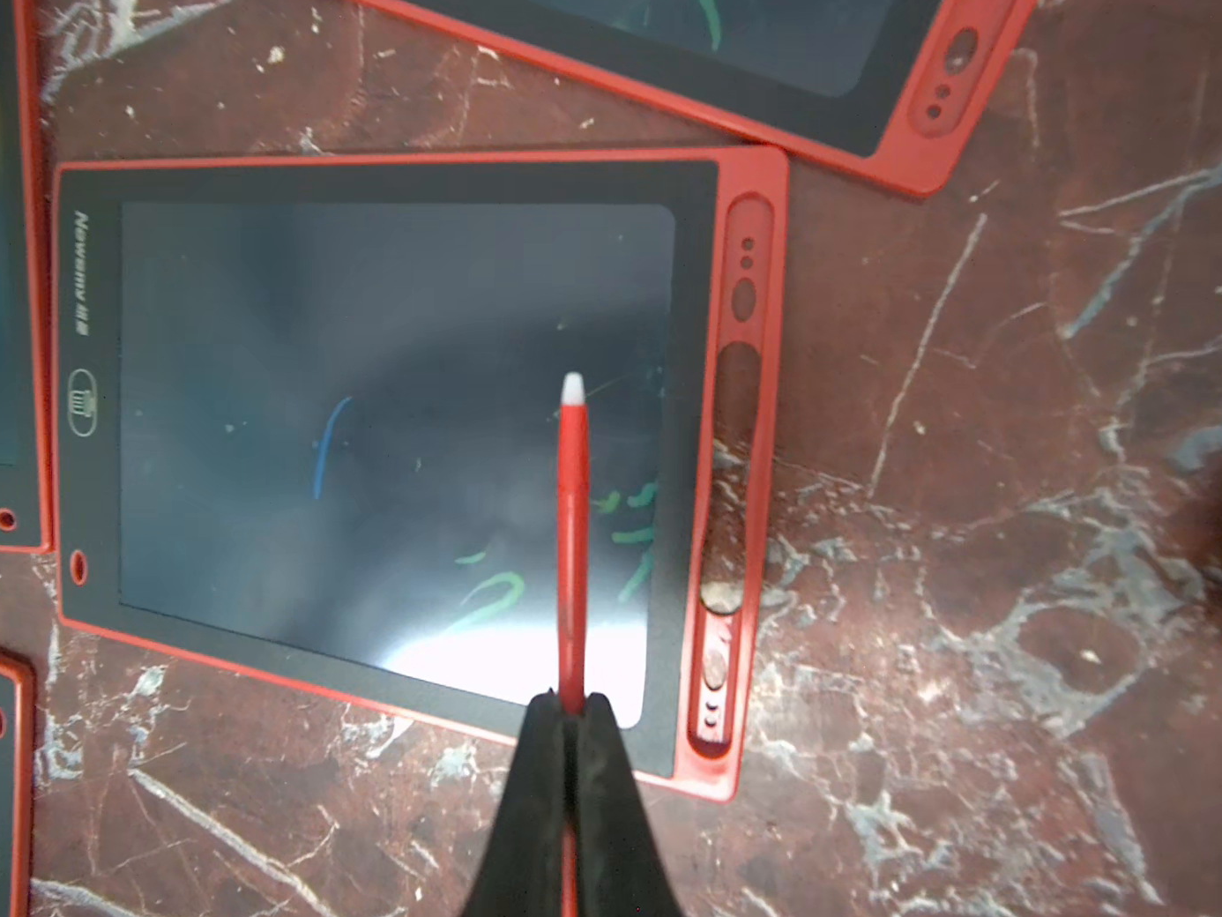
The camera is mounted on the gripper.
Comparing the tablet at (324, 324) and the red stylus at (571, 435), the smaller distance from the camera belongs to the red stylus.
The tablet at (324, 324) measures 5.6 inches across.
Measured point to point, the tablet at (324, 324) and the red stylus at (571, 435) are 4.4 inches apart.
